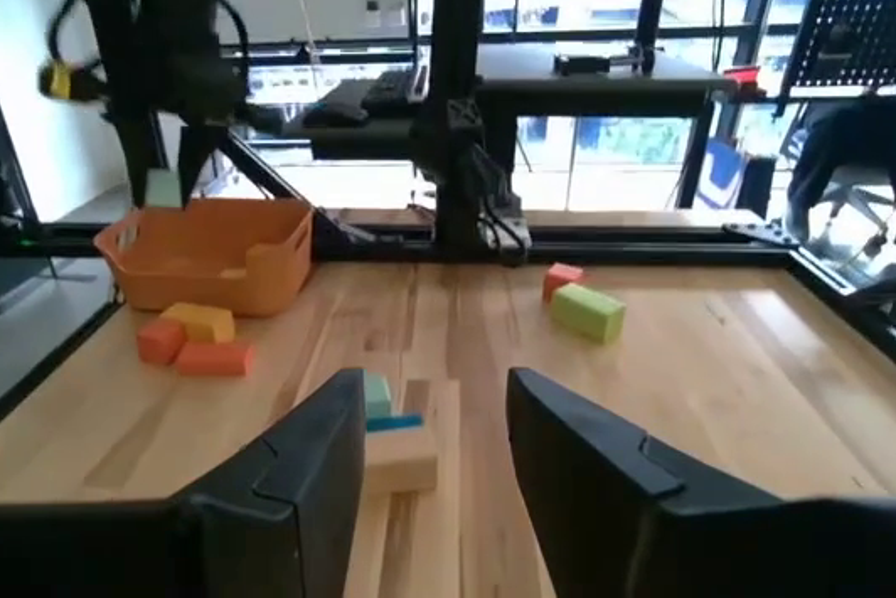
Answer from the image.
Q1. To measure how far the orange block at (x=162, y=336) is from the gripper, holding the tape's zero end at the orange block at (x=162, y=336), which way would the tape run as seen from the camera, left or right?
[A] right
[B] left
A1. A

Q2. Looking from the camera, should the label 'the orange block at (x=162, y=336) is on the right of the blue block at (x=401, y=421)' be rejected?
[A] no
[B] yes
A2. B

Q3. Would an arrow drawn from the gripper pointing toward the yellow-green block at (x=585, y=309) aim to the right or left?
[A] left
[B] right
A3. B

